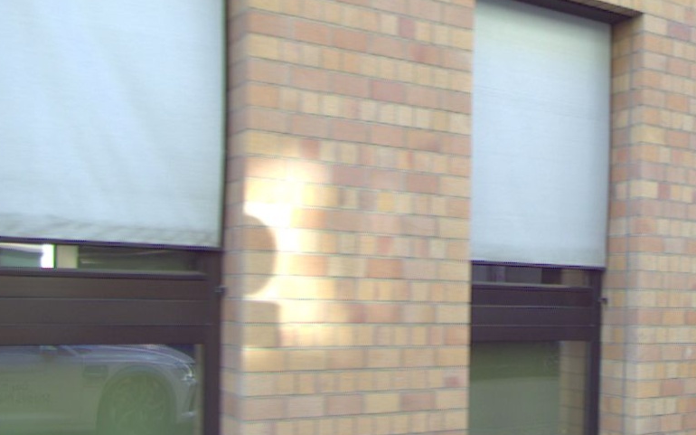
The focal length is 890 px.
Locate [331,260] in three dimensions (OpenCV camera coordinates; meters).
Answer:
(-0.09, 0.24, 5.00)

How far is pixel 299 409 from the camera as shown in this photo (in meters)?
4.81

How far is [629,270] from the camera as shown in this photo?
247 inches

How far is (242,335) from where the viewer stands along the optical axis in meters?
4.72

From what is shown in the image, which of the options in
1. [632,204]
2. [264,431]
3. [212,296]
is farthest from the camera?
[632,204]

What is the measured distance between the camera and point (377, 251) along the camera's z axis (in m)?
5.15

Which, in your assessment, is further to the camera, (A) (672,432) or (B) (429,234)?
(A) (672,432)

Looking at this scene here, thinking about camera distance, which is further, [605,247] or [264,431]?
[605,247]

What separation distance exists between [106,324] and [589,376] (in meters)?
3.52

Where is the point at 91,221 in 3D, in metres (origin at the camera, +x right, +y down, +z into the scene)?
(-1.32, 0.03, 4.69)

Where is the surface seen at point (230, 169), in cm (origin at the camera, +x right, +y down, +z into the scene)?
(-64, -24, 494)

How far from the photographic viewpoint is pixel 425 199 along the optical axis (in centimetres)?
535

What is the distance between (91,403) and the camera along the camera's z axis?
16.1ft

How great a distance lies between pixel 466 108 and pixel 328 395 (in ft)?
6.33

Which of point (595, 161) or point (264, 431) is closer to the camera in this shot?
point (264, 431)

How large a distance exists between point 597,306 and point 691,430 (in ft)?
3.77

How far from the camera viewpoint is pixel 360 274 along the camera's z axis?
5086mm

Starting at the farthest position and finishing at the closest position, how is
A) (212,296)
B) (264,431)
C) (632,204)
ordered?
(632,204) > (212,296) > (264,431)

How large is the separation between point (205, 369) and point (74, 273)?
843 millimetres

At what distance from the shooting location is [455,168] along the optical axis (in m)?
5.45

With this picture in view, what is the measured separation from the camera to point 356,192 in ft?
16.8

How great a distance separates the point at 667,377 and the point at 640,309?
1.90 feet

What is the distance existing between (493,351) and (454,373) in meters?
1.02
